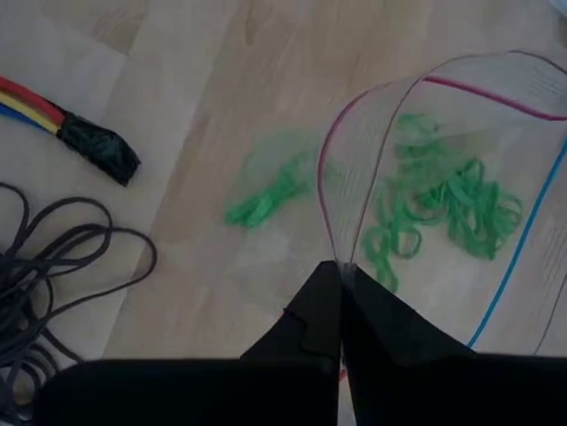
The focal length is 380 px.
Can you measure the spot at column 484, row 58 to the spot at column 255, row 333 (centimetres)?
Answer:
About 27.6 centimetres, straight-line.
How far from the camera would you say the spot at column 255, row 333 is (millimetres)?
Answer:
Its depth is about 245 millimetres.
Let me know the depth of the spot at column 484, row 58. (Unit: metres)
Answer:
I'd estimate 0.304 metres.
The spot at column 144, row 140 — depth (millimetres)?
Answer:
That's 212 millimetres.
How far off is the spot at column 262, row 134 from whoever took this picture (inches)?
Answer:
Depth: 9.4 inches.
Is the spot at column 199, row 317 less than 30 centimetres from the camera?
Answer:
Yes
